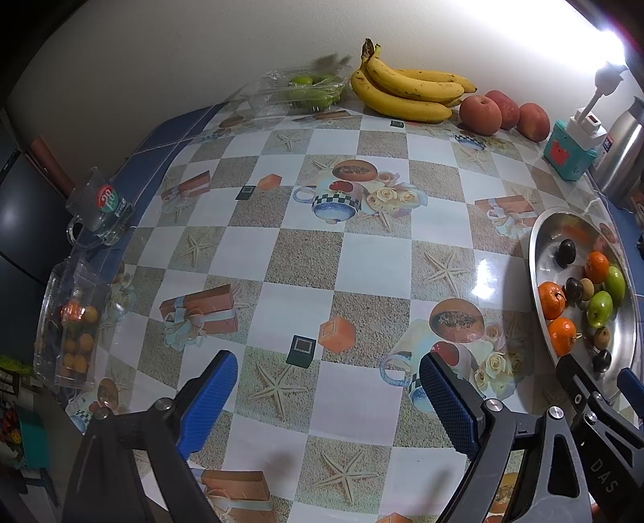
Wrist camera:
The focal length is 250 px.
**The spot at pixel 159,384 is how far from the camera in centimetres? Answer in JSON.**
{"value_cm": 19.5}

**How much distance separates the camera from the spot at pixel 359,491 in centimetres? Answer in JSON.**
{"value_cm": 14.1}

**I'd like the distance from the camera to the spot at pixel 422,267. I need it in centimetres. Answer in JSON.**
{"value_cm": 21.5}

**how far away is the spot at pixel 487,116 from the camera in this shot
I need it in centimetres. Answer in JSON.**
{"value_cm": 25.4}

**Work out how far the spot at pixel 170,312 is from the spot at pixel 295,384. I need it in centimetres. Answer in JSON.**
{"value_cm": 15.5}

